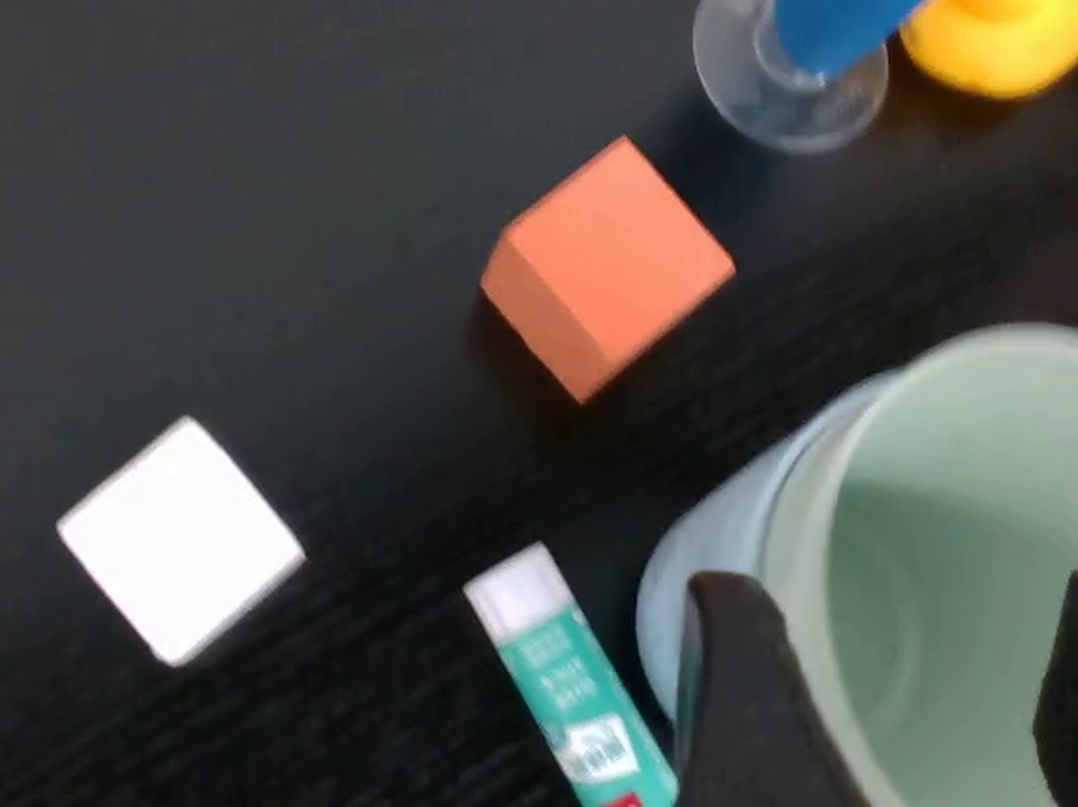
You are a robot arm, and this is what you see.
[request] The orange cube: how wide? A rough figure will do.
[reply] The orange cube is approximately 2 inches in width.
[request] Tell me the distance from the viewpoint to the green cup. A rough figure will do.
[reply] From where the picture was taken, the green cup is about 9 inches away.
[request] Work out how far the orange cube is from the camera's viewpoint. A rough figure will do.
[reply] From the viewpoint of this photo, the orange cube is 10 inches away.
